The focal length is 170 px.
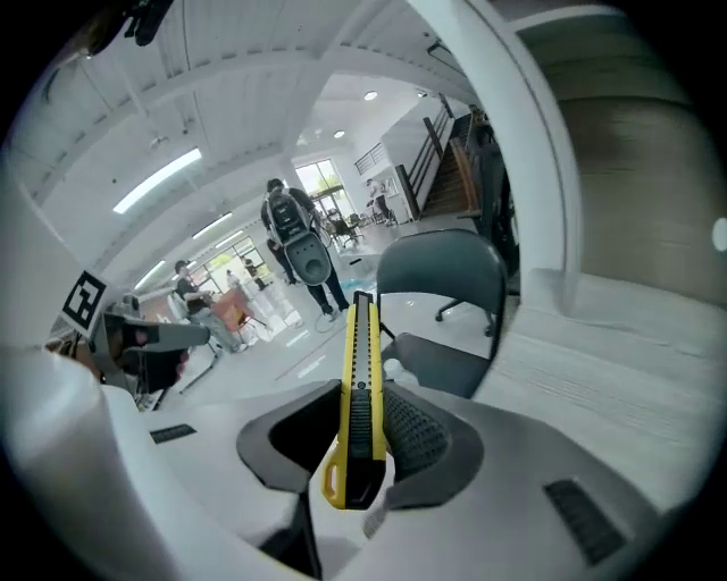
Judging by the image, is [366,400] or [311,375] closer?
[366,400]

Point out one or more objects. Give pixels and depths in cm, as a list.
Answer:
- yellow utility knife [360, 386]: 10.1 cm

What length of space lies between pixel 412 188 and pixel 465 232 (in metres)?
3.951

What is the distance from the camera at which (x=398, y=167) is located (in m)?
3.226

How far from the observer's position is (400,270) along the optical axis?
0.542m

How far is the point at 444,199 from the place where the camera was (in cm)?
325.7

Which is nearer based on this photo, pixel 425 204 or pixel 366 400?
pixel 366 400

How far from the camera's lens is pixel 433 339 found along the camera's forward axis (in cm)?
109.9

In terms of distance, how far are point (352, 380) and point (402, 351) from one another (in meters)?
0.576

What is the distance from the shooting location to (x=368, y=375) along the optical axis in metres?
0.104

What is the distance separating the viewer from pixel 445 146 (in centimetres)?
381.6

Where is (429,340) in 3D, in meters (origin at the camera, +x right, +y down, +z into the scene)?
(0.250, 0.180, 0.619)

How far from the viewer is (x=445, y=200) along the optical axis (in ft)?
10.554

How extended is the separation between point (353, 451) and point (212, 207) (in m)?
4.667

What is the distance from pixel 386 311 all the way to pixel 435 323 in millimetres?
534

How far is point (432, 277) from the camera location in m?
0.456

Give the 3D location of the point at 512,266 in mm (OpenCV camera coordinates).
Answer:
(796, -149, 747)

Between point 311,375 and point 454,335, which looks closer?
point 454,335
